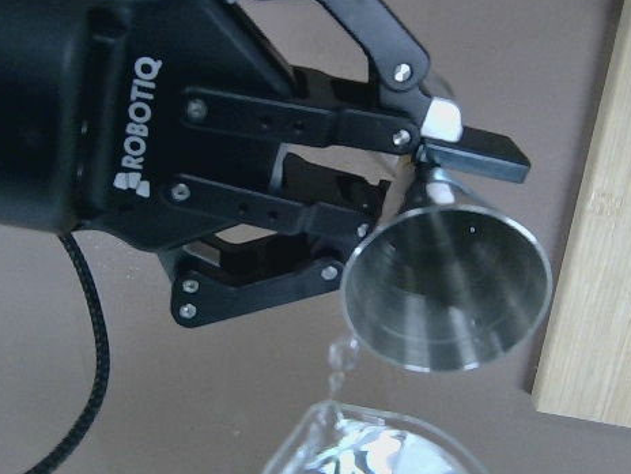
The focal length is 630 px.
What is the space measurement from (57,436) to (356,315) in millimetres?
437

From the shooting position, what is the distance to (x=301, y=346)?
442 mm

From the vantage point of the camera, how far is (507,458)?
0.444 metres

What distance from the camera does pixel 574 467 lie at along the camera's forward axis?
1.436 ft

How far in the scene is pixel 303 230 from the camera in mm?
184

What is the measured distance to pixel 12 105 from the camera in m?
0.145

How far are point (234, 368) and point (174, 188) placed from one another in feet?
1.006

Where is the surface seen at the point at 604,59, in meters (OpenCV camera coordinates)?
(0.160, -0.098, 0.346)

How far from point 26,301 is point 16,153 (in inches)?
13.97

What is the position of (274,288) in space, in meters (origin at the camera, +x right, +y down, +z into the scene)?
(-0.013, 0.016, 0.201)

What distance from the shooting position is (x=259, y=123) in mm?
163

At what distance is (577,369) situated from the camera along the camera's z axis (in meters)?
0.396

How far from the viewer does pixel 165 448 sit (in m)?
0.494

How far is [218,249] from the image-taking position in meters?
0.211

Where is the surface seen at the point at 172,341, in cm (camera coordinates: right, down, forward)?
(-10.4, 7.6, 45.9)

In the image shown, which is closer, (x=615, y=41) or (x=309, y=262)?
(x=309, y=262)

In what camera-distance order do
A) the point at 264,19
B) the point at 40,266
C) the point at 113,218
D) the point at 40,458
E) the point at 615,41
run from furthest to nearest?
1. the point at 40,458
2. the point at 40,266
3. the point at 264,19
4. the point at 615,41
5. the point at 113,218

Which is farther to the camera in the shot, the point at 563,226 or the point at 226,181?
the point at 563,226

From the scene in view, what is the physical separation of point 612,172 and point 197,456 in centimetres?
35.8

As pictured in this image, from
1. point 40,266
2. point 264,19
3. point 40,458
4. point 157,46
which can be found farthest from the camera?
point 40,458

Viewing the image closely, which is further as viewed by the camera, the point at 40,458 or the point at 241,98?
the point at 40,458

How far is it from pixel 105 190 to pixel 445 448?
0.353 m

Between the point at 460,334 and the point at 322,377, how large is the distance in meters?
0.294
